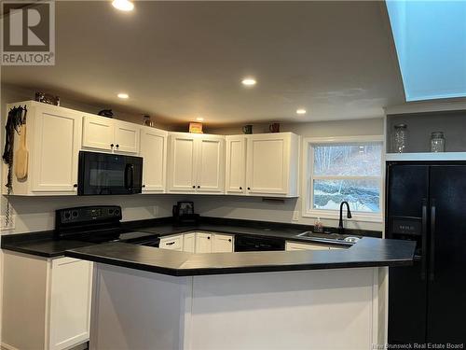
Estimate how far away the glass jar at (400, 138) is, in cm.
333.8
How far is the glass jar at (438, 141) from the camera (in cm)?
314.3
